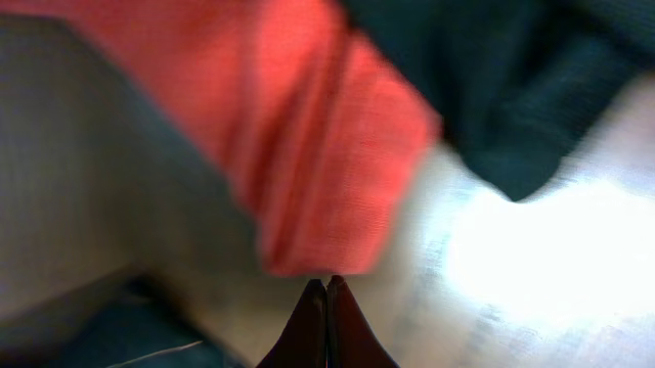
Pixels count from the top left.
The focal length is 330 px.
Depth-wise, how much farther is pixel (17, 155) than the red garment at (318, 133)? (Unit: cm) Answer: 2.4 cm.
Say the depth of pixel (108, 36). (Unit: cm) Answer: 8.6 cm.
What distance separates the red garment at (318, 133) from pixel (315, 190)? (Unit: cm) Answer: 1.4 cm.
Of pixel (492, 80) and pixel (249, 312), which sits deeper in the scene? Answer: Pixel (249, 312).
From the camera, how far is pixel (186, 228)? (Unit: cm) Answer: 10.5 cm.
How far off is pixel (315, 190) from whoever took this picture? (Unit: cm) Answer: 8.3 cm.
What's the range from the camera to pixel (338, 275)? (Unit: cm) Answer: 9.1 cm.
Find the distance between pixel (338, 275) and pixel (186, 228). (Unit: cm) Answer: 5.0 cm.
